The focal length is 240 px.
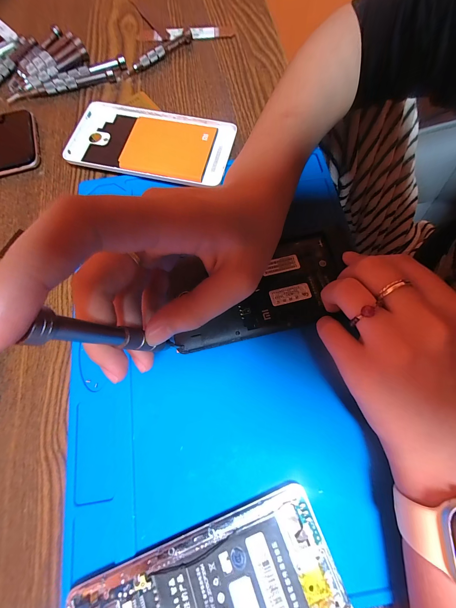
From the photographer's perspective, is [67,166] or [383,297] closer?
[383,297]

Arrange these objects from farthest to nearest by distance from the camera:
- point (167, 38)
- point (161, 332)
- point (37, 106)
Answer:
point (167, 38), point (37, 106), point (161, 332)

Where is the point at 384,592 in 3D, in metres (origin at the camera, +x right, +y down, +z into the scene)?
(0.086, 0.158, 0.132)

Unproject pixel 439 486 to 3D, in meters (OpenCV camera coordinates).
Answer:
(0.100, 0.086, 0.114)

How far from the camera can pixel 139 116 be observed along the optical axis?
0.801 ft

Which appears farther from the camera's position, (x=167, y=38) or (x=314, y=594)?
(x=167, y=38)

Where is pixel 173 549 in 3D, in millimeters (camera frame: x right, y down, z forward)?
(-30, 137, 135)

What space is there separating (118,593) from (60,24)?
585 mm

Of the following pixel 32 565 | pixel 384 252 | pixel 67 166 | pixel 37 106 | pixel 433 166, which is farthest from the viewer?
pixel 433 166

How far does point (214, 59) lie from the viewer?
0.915 ft

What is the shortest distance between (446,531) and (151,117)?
14.15 inches

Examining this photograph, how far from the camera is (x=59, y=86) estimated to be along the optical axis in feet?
0.855

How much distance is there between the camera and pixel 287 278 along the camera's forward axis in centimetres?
18.7

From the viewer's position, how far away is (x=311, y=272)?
0.617ft

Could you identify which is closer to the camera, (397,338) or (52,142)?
(397,338)

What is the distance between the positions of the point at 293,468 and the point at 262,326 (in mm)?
91

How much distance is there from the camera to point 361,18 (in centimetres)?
19.1

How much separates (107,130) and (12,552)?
338 millimetres

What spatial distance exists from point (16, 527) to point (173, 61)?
442 millimetres

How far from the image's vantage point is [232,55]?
28.2 centimetres

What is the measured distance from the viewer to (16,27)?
34.8cm

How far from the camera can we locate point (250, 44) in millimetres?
288

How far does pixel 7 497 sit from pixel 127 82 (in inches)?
15.46
